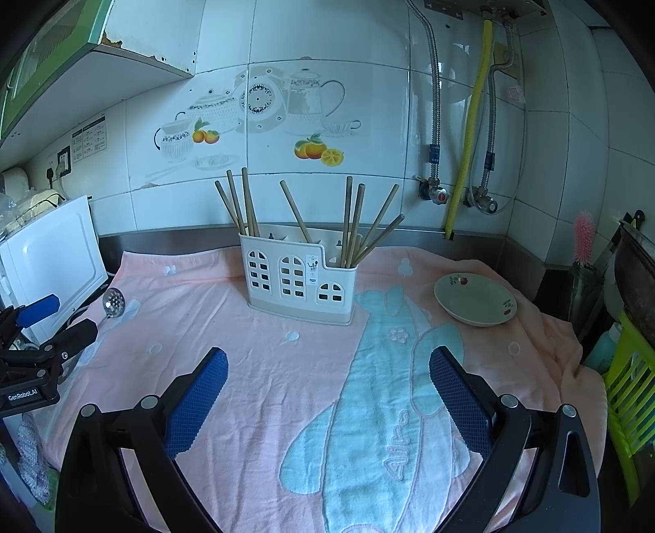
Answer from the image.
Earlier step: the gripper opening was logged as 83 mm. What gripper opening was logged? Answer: 83 mm
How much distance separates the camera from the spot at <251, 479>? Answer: 0.192 m
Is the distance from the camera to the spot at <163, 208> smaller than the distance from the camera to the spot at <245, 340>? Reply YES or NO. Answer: NO
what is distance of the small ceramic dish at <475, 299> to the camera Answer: 0.468 m
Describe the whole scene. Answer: A pink cloth with a light blue design covers a counter in a white-tiled kitchen. A white perforated holder with several chopsticks stands near the back, with a small pale plate to its right. Black gripper parts with blue pads reach in from the bottom and left, and pipes run down the wall behind.
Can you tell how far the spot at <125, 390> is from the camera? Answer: 0.252 m
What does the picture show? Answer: Robot grippers face a cloth-covered kitchen counter holding a white basket of chopsticks and a small plate.
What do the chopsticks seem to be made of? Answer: They seem to be made of wood.
